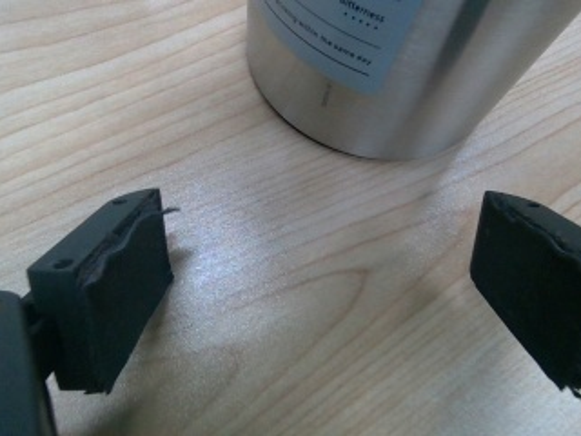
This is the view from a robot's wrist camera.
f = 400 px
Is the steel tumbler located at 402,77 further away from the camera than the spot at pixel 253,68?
no

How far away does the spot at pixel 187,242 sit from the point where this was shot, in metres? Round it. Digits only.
0.11

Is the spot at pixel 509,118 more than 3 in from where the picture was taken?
yes

